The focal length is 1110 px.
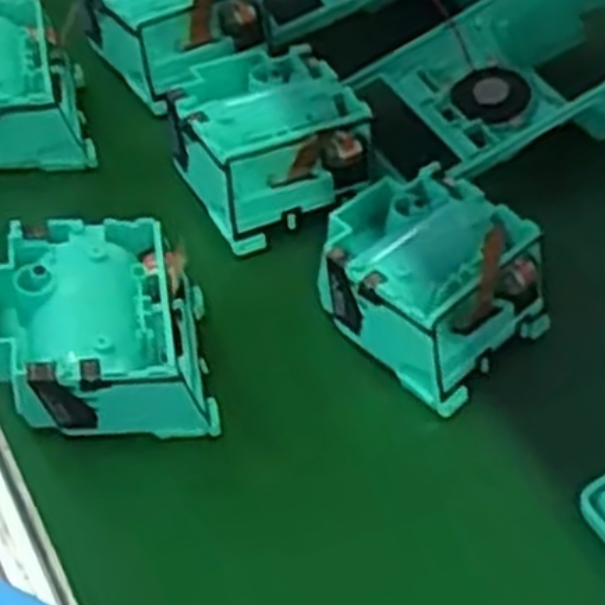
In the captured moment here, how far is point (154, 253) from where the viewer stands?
0.42 meters

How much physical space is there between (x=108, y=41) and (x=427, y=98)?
156 millimetres

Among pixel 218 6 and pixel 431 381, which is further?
pixel 218 6

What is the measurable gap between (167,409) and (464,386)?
0.379 ft

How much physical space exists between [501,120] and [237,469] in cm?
22.5

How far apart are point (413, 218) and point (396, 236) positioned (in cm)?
1.0

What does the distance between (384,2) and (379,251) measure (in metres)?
0.20

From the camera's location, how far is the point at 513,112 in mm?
523

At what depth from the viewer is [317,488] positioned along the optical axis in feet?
1.26

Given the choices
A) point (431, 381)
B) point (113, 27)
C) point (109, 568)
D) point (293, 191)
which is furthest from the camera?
point (113, 27)

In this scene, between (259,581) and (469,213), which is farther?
(469,213)

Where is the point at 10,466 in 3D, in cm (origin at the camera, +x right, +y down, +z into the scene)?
(-10.4, 5.8, 38.6)

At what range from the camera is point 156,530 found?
374 millimetres

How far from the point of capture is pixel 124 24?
0.53 metres

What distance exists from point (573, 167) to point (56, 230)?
0.24 meters

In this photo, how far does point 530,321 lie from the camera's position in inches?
17.69

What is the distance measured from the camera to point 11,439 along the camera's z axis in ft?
1.29

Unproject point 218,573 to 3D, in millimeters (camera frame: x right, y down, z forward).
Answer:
(-28, 91, 367)

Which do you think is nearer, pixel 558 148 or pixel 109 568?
pixel 109 568

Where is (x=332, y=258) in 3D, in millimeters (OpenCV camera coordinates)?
(11, -16, 417)

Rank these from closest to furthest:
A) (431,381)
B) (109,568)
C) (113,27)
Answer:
(109,568) < (431,381) < (113,27)

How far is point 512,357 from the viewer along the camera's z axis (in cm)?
44.1

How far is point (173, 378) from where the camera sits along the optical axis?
0.37 m
